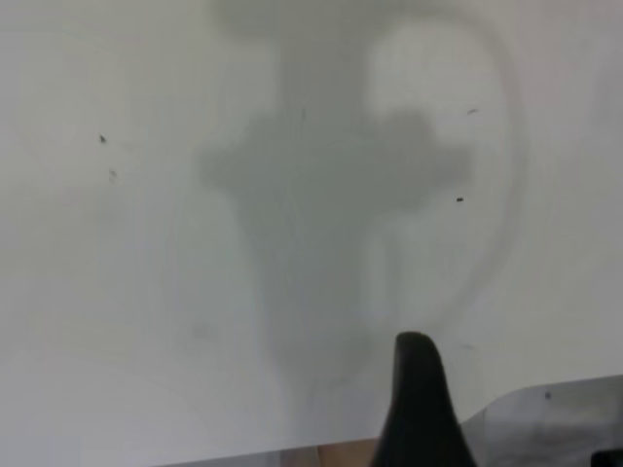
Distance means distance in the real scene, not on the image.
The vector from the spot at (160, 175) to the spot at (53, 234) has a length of 8.1 centimetres.
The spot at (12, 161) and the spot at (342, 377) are 24.8 centimetres apart.
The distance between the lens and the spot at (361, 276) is 37.9 centimetres.
